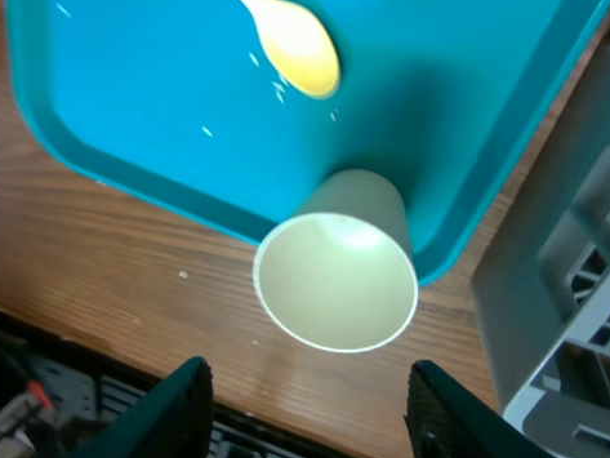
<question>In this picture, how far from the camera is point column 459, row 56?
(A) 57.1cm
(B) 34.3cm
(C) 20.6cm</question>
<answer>C</answer>
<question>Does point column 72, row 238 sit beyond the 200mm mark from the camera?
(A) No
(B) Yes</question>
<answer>B</answer>
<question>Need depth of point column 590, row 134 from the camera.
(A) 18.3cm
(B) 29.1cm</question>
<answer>A</answer>
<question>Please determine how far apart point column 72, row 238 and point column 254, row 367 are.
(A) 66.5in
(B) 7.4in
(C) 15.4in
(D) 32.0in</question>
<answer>B</answer>
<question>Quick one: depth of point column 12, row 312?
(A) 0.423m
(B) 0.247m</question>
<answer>A</answer>
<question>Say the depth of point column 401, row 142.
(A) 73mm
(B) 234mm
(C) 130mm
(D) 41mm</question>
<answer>B</answer>
